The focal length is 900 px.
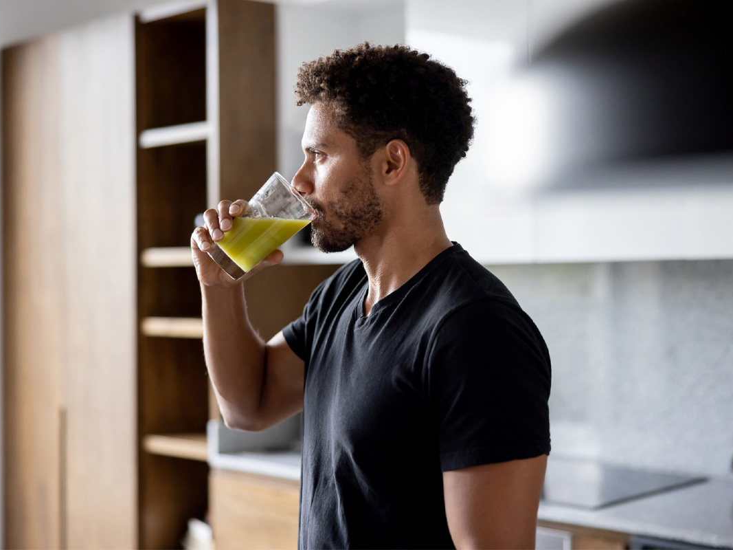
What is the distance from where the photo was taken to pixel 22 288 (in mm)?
3176

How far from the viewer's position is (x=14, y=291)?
321cm

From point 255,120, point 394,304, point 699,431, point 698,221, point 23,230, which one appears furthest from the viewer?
point 23,230

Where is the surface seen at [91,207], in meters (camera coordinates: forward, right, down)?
(2.92, -0.90, -0.22)

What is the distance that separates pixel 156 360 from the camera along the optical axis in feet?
9.35

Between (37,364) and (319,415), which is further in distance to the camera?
(37,364)

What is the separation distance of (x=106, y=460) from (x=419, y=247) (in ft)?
6.45

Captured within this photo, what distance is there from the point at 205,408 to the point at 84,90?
43.9 inches

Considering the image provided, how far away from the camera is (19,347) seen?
320 cm

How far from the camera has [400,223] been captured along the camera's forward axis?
1.27 m

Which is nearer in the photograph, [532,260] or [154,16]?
[532,260]

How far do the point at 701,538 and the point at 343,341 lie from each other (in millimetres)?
863

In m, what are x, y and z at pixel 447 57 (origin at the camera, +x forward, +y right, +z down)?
(2.35, 0.21, -0.57)

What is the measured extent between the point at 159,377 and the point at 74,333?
0.36 metres

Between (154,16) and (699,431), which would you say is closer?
(699,431)

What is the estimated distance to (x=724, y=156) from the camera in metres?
1.85

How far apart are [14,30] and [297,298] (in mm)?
1542

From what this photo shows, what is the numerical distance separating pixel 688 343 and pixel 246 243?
1411 millimetres

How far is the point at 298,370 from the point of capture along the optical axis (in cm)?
152

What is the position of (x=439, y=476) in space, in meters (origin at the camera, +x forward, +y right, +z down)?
(1.14, 0.09, 0.25)

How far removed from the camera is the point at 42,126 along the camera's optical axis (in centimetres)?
308

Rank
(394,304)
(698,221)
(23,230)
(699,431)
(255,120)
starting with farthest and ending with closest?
1. (23,230)
2. (255,120)
3. (699,431)
4. (698,221)
5. (394,304)

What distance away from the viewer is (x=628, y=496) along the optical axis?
2035mm
